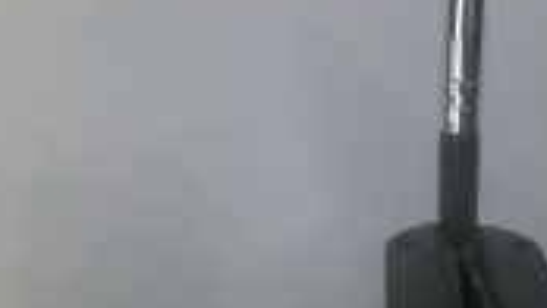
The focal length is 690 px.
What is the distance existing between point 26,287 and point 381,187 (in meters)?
0.081

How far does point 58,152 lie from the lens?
6.46 inches

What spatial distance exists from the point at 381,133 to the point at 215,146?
3.7 cm

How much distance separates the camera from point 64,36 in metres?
0.171

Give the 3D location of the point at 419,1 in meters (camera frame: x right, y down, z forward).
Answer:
(0.034, -0.035, 0.158)

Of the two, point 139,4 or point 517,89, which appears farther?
point 139,4

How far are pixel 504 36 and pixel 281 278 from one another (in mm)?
74

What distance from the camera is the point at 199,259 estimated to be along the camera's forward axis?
0.152m

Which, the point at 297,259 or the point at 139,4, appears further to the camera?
the point at 139,4

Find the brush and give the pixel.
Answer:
(460, 39)

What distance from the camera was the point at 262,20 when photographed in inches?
6.42

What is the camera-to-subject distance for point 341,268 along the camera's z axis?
0.480 ft

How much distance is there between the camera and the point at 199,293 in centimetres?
15.0

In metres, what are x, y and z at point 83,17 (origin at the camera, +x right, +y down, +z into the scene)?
(-0.042, -0.030, 0.171)

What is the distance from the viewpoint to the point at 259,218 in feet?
0.499

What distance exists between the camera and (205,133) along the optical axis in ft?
0.521

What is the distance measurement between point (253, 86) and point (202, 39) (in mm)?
16
